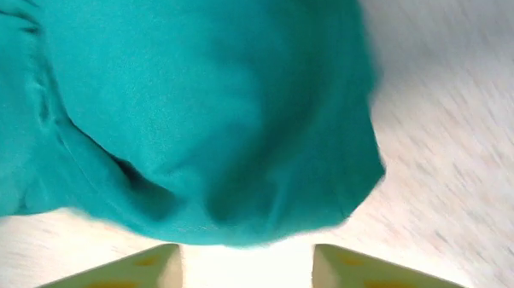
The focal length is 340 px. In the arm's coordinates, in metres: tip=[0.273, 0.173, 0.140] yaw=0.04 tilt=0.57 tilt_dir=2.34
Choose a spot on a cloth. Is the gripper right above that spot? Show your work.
Cloth: at (171, 82)
Where the gripper would land: (324, 185)
Error right in the picture ≈ -0.101 m
Error up in the picture ≈ 0.067 m
Picture right, in the arm's axes = (cos(yaw), sin(yaw)) = (cos(0.04), sin(0.04)) = (0.999, 0.040)
Picture up, in the arm's axes = (-sin(yaw), cos(yaw)) = (-0.040, 0.999)
Move = error right × picture right + error up × picture up = -0.101 × (0.999, 0.040) + 0.067 × (-0.040, 0.999) = (-0.104, 0.063) m
Goal = tip + move = (0.273, 0.173) + (-0.104, 0.063) = (0.169, 0.236) m
Length of the move = √((-0.104)² + 0.063²) = 0.122 m
Lined up (within 0.02 m)? 0.122 ≥ 0.02, so no
